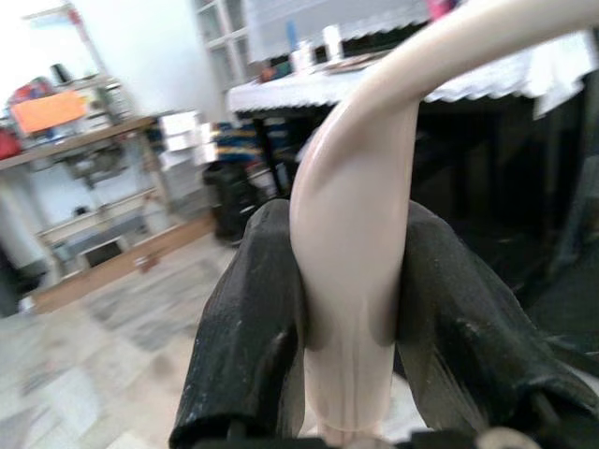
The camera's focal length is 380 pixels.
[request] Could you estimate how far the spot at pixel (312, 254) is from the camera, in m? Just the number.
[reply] 0.065
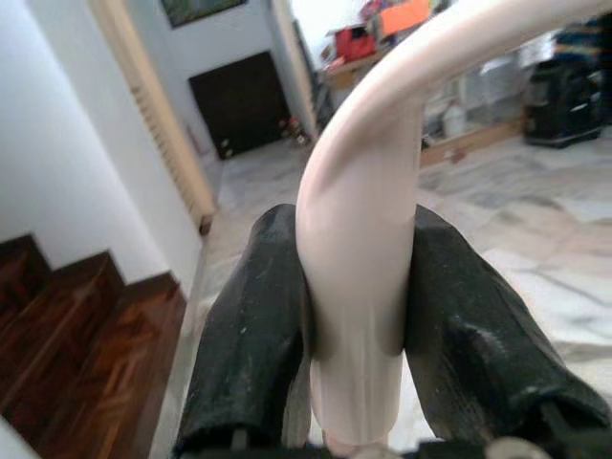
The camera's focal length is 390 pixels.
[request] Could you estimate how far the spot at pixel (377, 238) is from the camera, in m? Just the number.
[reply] 0.062
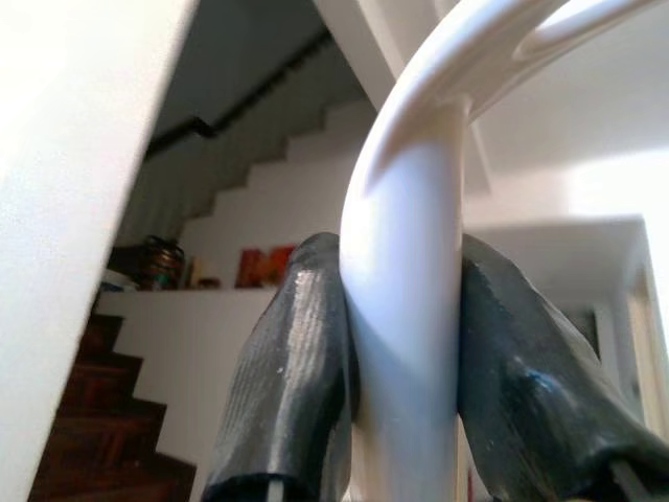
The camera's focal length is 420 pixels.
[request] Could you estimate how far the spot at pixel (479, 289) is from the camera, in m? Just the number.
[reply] 0.066
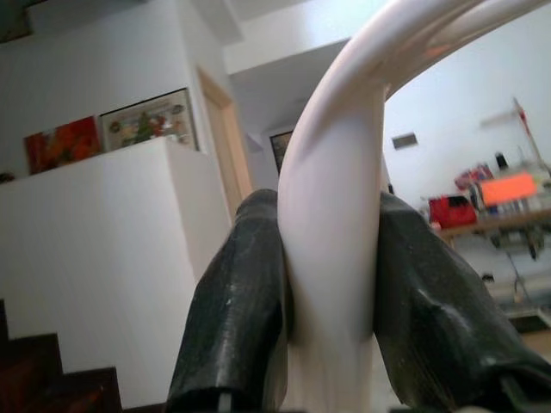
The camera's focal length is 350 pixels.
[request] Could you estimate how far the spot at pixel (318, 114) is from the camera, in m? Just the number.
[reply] 0.061
